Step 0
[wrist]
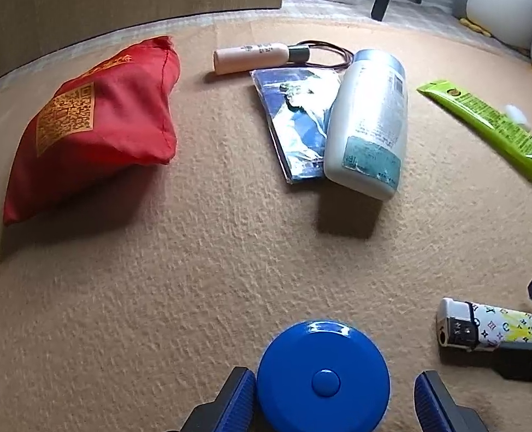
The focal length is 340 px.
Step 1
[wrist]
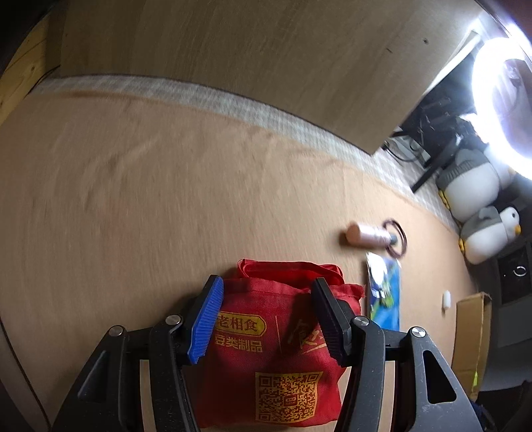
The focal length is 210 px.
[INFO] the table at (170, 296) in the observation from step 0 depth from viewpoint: 14.0 cm
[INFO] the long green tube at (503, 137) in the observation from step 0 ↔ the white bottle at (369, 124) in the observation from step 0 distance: 13.0 cm
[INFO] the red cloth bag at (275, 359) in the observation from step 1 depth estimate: 8.8 cm
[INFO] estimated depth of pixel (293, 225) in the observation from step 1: 16.7 cm
